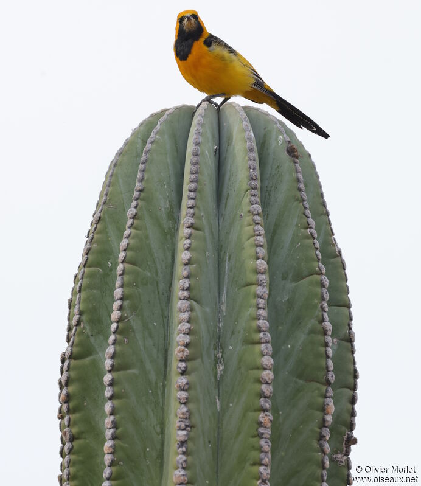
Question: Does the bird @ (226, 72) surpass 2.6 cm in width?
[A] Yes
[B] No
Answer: A

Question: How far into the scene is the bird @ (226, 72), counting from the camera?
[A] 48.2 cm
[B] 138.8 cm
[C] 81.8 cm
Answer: C

